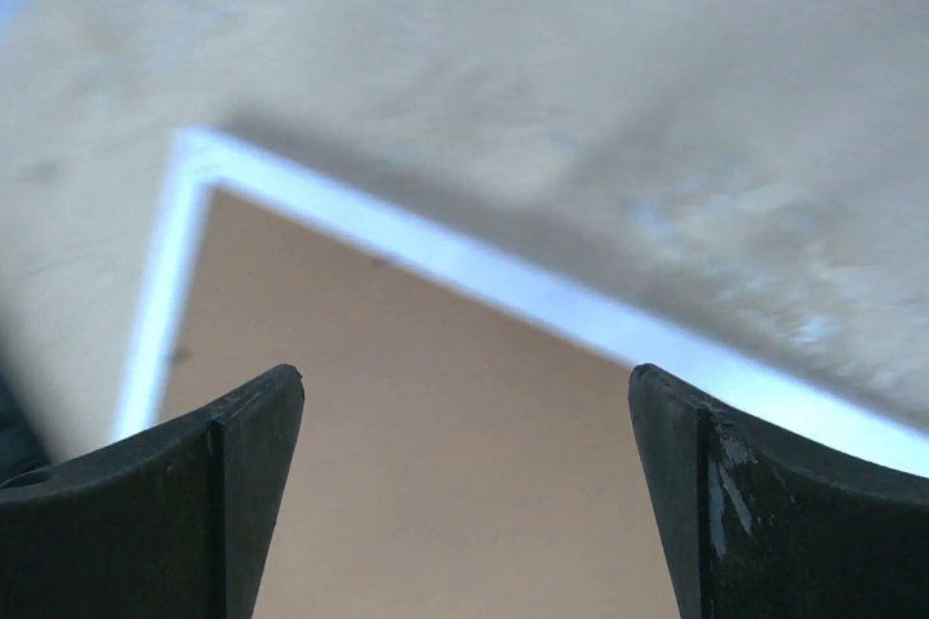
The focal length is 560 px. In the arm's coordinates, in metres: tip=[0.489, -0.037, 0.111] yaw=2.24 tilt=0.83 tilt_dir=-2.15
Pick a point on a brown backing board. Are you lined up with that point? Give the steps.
Brown backing board: at (466, 503)
Spot straight below the gripper: (533, 333)
Gap right in the image ~ -0.031 m
Gap up in the image ~ -0.080 m
Image right, in the arm's axes = (cos(yaw), sin(yaw)) = (cos(2.24), sin(2.24)) = (-0.620, 0.784)
Image up, in the arm's axes = (-sin(yaw), cos(yaw)) = (-0.784, -0.620)
Move = gap right * image right + gap up * image up = -0.031 * (-0.620, 0.784) + (-0.080) * (-0.784, -0.620) = (0.082, 0.025) m
Target = tip + move = (0.489, -0.037) + (0.082, 0.025) = (0.571, -0.012) m
Distance to move = sqrt(0.082**2 + 0.025**2) = 0.086 m
Lined up (within 0.02 m)? 0.086 >= 0.02, so no
